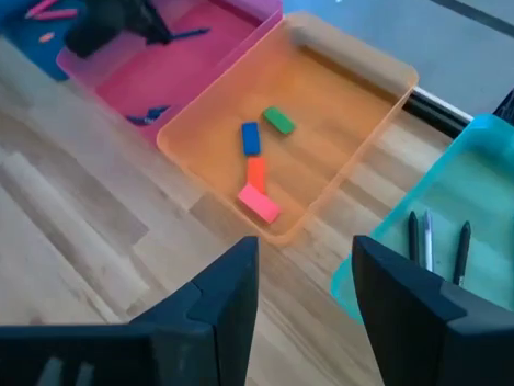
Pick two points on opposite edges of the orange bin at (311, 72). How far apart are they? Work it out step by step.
Physical size ~ 25.6 cm
Edges: (218, 196), (350, 36)
Apparent size = sqrt((350 - 218)**2 + (196 - 36)**2) = 207 px
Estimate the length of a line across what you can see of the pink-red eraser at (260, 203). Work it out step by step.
Physical size ~ 5.0 cm
Edges: (242, 189), (275, 216)
Apparent size = sqrt((275 - 242)**2 + (216 - 189)**2) = 43 px
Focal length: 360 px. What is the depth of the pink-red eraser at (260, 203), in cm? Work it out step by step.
Depth = focal length * physical size / apparent size = 360 * 5.0 / 43 = 41.9 cm
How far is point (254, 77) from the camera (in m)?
0.475
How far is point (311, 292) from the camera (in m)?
0.376
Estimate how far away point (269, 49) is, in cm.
46.3
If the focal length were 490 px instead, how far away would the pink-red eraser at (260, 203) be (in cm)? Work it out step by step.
Depth = focal length * physical size / apparent size = 490 * 5.0 / 43 = 57.0 cm
